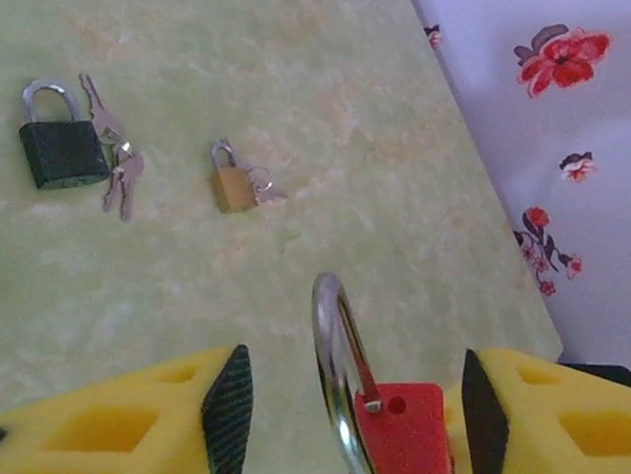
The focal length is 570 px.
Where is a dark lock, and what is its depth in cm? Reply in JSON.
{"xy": [66, 157], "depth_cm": 24.4}
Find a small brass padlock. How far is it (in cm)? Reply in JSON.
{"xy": [231, 184], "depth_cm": 32.6}
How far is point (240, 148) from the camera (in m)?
0.357
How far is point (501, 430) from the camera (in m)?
0.068
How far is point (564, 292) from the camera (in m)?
0.737
